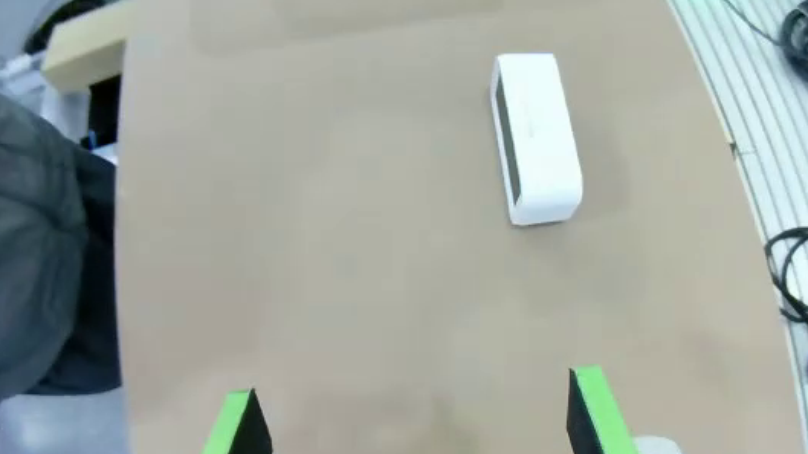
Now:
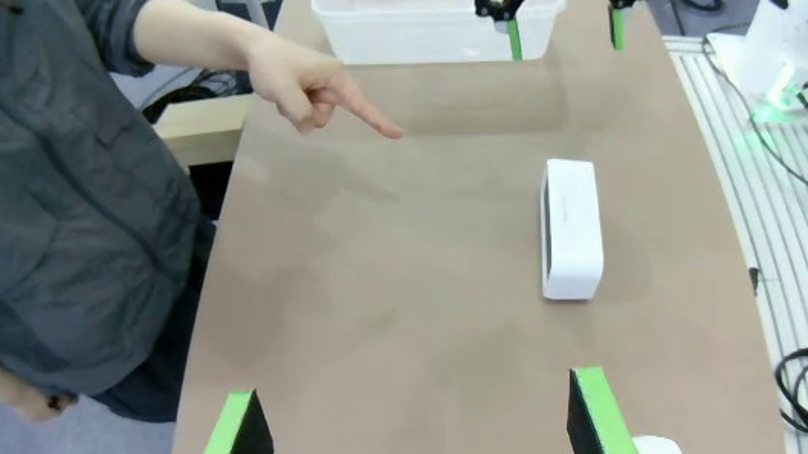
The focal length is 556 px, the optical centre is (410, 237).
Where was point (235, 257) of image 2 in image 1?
[143, 227]
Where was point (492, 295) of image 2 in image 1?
[450, 226]
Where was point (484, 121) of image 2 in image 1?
[409, 6]
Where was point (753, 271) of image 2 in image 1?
[730, 147]
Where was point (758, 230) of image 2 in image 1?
[727, 96]
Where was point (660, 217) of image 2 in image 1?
[632, 105]
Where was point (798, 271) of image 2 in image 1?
[774, 141]
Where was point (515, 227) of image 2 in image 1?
[465, 135]
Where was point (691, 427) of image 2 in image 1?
[691, 352]
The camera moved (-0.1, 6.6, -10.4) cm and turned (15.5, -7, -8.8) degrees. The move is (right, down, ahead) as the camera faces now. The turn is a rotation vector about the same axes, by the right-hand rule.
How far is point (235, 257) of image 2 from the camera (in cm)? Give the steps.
In image 1: (143, 227)
Lens distortion: too large to triangulate
Depth: about 59.3 cm
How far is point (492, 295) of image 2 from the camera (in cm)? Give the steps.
In image 1: (450, 226)
Lens distortion: small
With the camera's turn undone = (450, 226) rotated by (-15.5, 7, 8.8) degrees = (511, 392)
Disparity in y = 392 - 295 = 97 px
Pixels from centre = 392 - 237 = 155 px
Depth = (focal length * move down - pixels from centre * move ahead) / disparity = (556 * 6.6 - 155 * (-10.4)) / 97 = (3669.6 - (-1612)) / 97 = 5281.6 / 97 = 54.4 cm
